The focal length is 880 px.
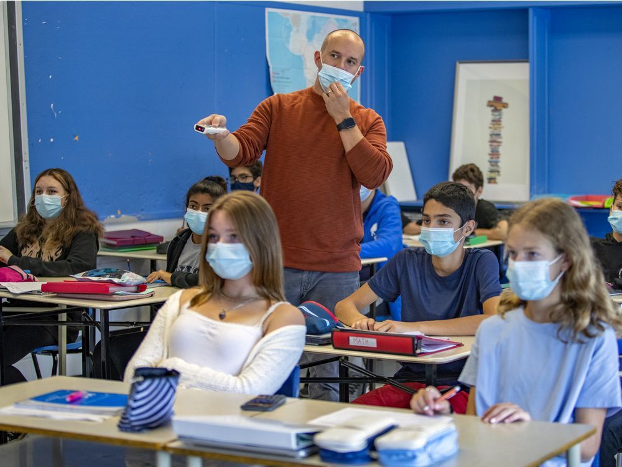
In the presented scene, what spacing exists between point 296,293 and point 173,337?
3.33 ft

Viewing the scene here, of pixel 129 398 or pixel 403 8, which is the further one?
pixel 403 8

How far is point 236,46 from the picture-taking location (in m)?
5.84

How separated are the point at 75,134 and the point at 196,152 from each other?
0.91 m

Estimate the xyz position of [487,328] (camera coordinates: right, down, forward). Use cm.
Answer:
(44, 24, 219)

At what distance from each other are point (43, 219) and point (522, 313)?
2811 millimetres

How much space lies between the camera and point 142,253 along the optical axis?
499 centimetres

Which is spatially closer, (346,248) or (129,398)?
(129,398)

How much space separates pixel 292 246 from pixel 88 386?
128 centimetres

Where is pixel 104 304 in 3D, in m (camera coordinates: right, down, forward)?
(-0.81, 0.28, 3.46)

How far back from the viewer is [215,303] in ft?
8.13

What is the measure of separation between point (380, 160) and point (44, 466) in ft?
5.33

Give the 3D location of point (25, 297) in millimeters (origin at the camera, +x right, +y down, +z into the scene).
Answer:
(-1180, 266, 3629)

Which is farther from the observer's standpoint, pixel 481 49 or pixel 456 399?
pixel 481 49

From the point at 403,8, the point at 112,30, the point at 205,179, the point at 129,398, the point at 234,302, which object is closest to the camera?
the point at 129,398

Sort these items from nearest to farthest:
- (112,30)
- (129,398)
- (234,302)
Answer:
(129,398), (234,302), (112,30)

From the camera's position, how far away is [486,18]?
6816 mm

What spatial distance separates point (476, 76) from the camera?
271 inches

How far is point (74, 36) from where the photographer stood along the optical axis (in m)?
4.90

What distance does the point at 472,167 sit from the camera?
620 cm

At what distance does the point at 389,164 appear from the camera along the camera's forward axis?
3336 mm

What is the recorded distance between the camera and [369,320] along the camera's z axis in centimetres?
301

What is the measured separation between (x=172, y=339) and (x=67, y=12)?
3.04 m
